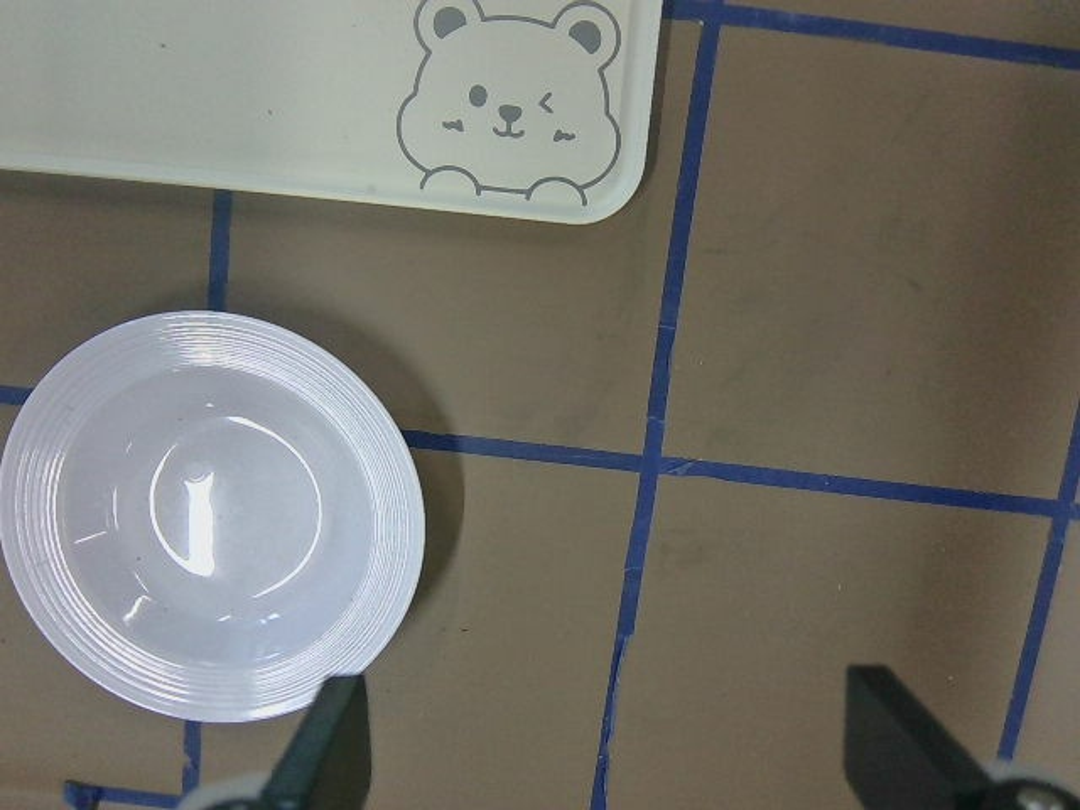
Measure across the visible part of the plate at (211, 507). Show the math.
Actual span ~ 22.2 cm
Edge pixels: (211, 313), (211, 719)
Apparent span = 719 - 313 = 406 px
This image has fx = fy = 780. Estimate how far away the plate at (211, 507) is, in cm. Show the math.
Depth = focal length * actual span / apparent span = 780 * 22.2 / 406 = 42.7 cm
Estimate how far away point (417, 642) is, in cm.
45.5
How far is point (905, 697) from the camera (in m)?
0.131
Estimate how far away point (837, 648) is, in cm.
45.6
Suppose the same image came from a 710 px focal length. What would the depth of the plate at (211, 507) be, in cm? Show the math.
Depth = focal length * actual span / apparent span = 710 * 22.2 / 406 = 38.8 cm
